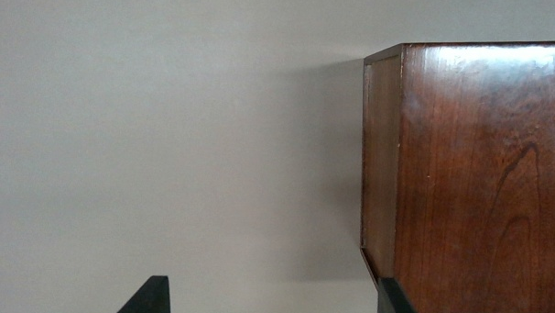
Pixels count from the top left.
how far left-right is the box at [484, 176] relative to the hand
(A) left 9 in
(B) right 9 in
B
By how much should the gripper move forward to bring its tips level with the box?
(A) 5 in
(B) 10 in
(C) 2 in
B
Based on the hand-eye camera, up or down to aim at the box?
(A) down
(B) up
B
